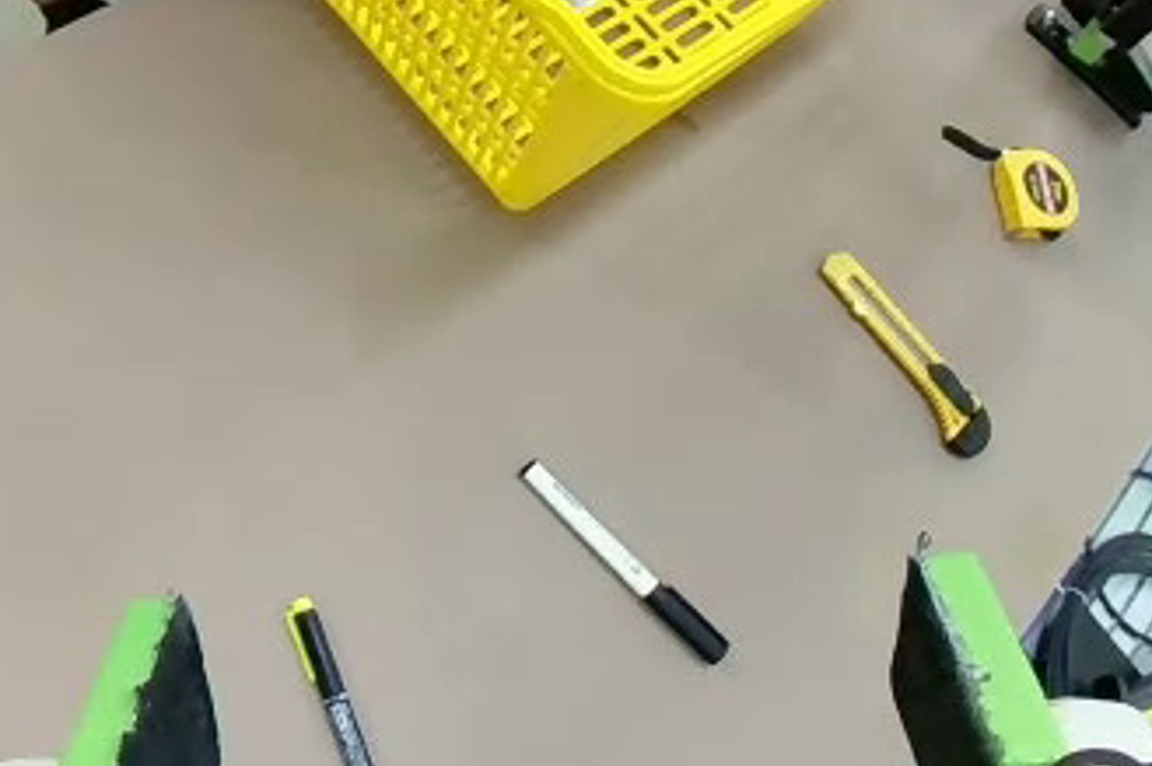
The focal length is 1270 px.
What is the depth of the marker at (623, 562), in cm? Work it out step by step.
Actual span ≈ 13.7 cm
Edge pixels: (524, 469), (723, 656)
Span in pixels = √((723 − 524)² + (656 − 469)²) = 273 px
Distance from the camera = focal length × actual span ÷ span in pixels = 1270 × 13.7 ÷ 273 = 63.7 cm
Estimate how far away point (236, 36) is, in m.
0.692
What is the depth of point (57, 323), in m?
0.590
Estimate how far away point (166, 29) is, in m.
0.682
